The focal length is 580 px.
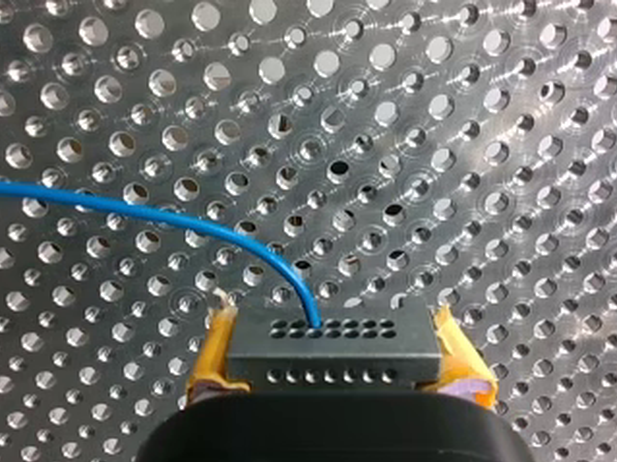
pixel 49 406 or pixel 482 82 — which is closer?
pixel 482 82

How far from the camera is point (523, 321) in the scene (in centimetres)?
24.8

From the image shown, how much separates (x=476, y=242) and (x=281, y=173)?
8.4 centimetres

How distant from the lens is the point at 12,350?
0.845 feet

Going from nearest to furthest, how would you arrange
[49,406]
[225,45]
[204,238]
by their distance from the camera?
[225,45] < [204,238] < [49,406]

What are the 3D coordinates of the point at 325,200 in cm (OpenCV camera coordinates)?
(0.7, -1.2, 23.0)

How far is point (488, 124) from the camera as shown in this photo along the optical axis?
0.715 feet

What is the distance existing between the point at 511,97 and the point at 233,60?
102 mm

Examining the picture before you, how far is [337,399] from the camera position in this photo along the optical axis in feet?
0.272

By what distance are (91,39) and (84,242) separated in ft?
0.258

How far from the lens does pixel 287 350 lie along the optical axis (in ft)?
0.364

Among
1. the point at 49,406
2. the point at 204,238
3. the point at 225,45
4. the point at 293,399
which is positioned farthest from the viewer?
the point at 49,406

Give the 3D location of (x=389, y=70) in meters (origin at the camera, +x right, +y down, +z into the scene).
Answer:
(0.029, -0.058, 0.212)

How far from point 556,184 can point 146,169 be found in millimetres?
159

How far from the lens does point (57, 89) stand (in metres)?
0.216

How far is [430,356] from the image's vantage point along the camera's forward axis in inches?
4.27

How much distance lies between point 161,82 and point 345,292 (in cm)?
11.0

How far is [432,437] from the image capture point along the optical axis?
2.96 inches

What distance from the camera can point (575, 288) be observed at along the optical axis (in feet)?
0.795

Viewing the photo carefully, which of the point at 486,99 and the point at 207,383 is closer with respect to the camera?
the point at 207,383

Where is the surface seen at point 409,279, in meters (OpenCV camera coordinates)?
(0.042, 0.020, 0.242)

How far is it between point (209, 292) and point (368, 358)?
14.7 cm

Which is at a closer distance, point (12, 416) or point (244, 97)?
point (244, 97)
